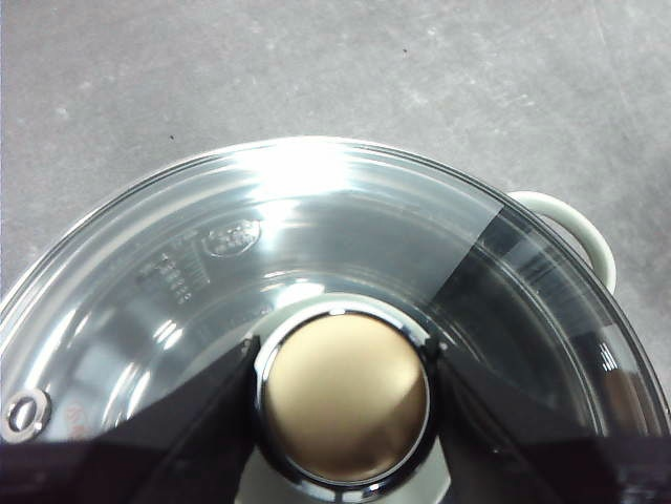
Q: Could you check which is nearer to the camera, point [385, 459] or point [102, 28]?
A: It's point [385, 459].
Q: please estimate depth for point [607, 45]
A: Depth: 48 centimetres.
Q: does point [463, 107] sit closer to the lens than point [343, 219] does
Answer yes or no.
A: no
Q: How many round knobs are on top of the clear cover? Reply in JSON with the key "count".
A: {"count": 1}
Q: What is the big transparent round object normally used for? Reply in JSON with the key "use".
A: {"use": "covering a pot or pan while cooking"}
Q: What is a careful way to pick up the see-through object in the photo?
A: Grip it firmly by the central knob and lift it straight up, since it may be glass and could break if dropped.
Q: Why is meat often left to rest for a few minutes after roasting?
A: Resting helps the meat keep more of its juices when it is cut.
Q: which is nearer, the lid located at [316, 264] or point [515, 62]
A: Pretty sure it's the lid located at [316, 264].
